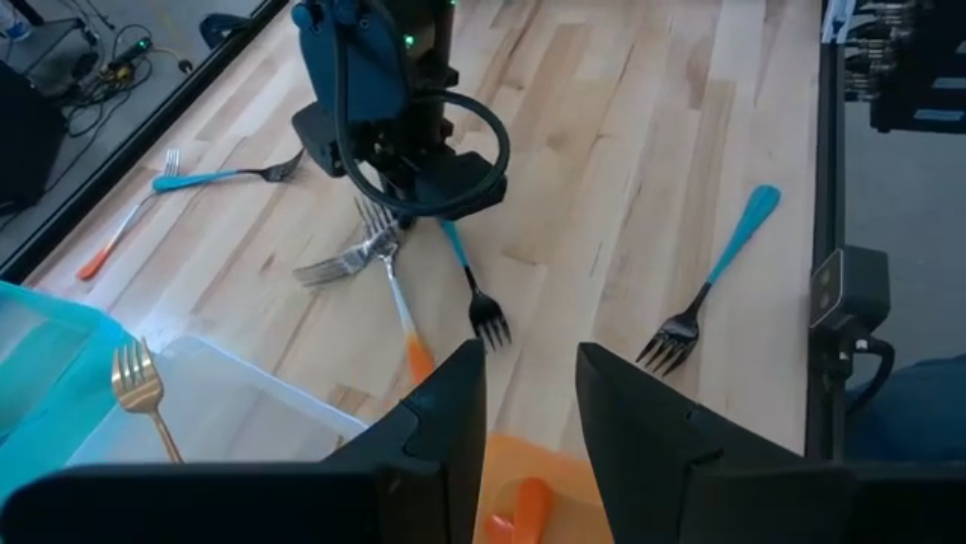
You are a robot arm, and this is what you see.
**How much left-right adjustment before the fingers are lined up with the orange handle at (417, 352), in m?**
0.065 m to the left to line up with the orange handle at (417, 352).

**Looking at the gripper, is the teal handle at (766, 195) off to its left or its right?**
It's right for the teal handle at (766, 195).

**Fingertips to the fork at (672, 345): how far, in m?**
Roughly 0.261 m.

**What's the forward offset of the teal handle at (766, 195) from the fingertips along the tool axis, in m?**
The teal handle at (766, 195) is 0.295 m ahead.

**Find the distance between the orange handle at (417, 352) and the camera. Answer in m.**
I'd say 0.375 m.

